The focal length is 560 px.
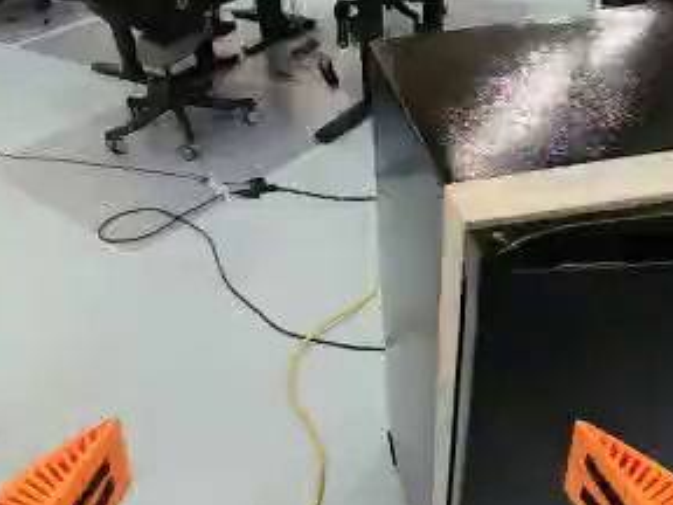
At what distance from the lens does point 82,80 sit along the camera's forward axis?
10.267 feet

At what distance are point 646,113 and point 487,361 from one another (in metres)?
0.24

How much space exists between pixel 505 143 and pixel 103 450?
0.37 m

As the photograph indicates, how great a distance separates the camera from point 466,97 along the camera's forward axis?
1.681 ft

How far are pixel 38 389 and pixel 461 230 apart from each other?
1.30 metres

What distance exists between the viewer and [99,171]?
7.381ft

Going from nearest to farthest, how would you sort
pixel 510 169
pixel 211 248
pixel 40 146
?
pixel 510 169, pixel 211 248, pixel 40 146

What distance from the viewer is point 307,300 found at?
1511 mm

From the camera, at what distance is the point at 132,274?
1.68m

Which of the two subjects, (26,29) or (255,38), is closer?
(255,38)

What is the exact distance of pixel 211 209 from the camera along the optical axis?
76.72 inches

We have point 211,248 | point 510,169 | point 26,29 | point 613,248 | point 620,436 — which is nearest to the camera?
point 613,248

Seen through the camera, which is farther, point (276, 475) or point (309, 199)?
point (309, 199)

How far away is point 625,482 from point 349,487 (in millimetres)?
990

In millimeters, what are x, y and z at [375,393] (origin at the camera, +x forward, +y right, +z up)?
(1223, 90, -323)

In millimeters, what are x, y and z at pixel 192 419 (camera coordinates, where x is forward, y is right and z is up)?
(1215, -319, -378)

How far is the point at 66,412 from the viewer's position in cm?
126.3

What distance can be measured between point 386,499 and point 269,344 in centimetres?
51.1

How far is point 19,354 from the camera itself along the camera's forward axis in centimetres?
143.9

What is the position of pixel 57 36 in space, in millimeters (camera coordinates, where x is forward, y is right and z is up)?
(3856, -1818, 1392)

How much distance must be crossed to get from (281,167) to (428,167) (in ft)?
5.70

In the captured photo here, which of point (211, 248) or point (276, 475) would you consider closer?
point (276, 475)

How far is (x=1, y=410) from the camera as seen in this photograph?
128.8cm
